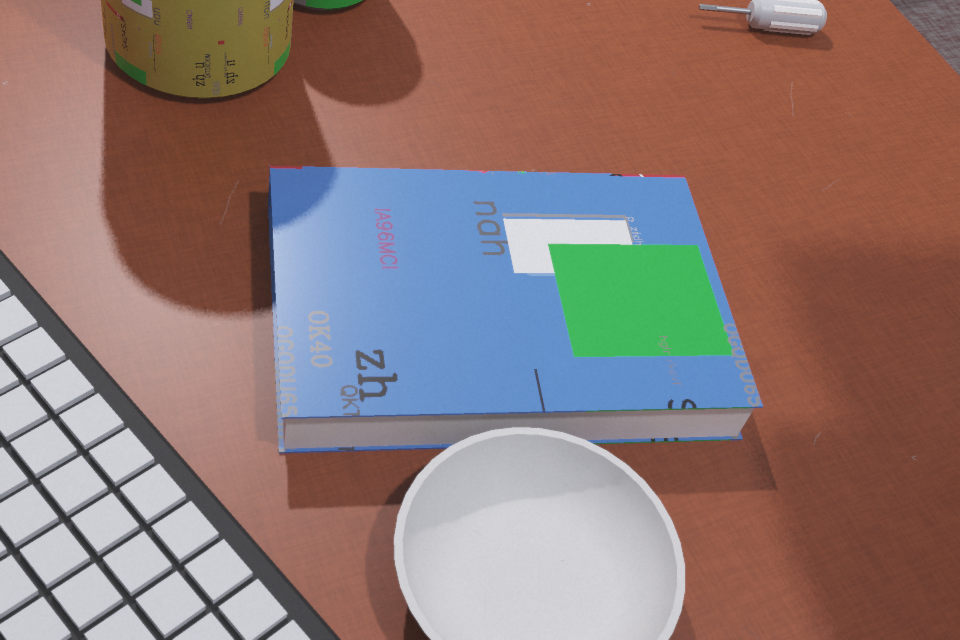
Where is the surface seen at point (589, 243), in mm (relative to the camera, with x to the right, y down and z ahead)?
(47, -33, 514)

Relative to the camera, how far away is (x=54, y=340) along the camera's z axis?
44.9 centimetres

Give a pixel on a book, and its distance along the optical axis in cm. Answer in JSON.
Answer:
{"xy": [496, 310], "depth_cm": 48.1}

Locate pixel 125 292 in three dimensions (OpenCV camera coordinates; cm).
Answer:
(-14.5, -1.1, 48.6)

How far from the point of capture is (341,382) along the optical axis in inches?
17.58

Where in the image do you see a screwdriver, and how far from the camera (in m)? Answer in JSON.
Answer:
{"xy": [780, 15], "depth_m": 0.665}

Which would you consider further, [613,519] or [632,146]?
[632,146]

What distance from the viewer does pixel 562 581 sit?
434 mm

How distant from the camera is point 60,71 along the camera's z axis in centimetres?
55.9

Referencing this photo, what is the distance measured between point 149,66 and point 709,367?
0.287m

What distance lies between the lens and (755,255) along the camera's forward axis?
1.846 feet

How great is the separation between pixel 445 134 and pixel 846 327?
210 mm

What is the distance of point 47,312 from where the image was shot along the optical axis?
45.7 centimetres

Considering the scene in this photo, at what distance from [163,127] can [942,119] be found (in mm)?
415

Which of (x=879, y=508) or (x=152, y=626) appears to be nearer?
(x=152, y=626)

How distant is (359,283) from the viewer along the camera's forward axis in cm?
47.8

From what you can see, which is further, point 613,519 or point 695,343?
point 695,343

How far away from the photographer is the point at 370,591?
0.423 m

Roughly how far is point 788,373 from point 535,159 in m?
0.159
